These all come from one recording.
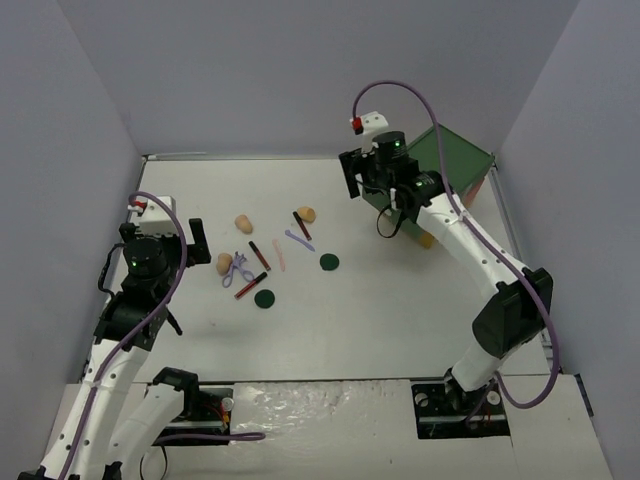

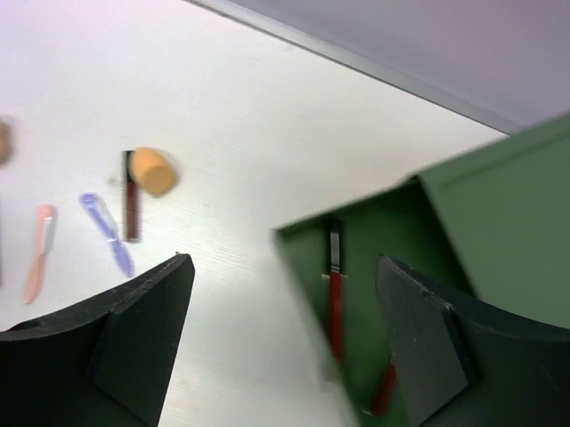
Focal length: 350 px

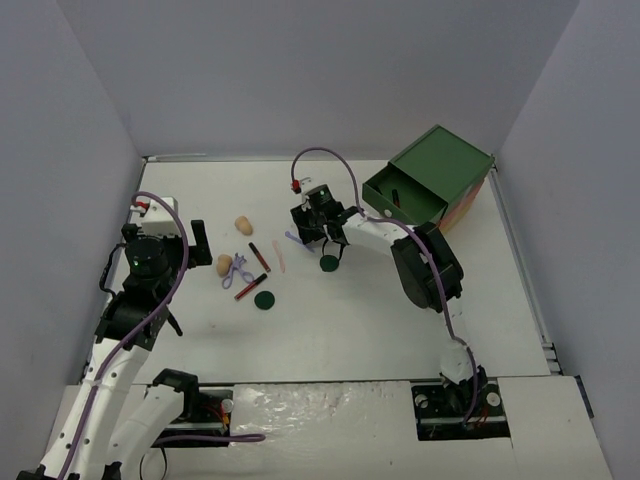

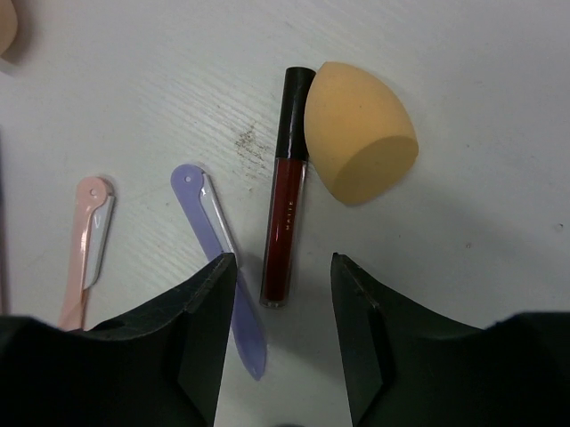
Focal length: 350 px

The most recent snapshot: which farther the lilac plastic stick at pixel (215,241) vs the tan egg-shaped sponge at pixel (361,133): the lilac plastic stick
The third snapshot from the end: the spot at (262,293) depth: 39.4 cm
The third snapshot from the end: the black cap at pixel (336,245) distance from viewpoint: 26.4 cm
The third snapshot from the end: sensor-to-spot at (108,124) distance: 41.0 cm
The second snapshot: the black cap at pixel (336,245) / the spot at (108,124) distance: 31.2 cm
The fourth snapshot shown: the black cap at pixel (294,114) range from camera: 14.9 cm
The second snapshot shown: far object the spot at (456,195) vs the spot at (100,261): the spot at (100,261)
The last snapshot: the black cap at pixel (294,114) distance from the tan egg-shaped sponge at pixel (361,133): 4.0 cm
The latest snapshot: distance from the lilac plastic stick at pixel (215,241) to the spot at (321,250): 4.9 cm
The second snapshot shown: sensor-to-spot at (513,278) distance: 20.3 cm
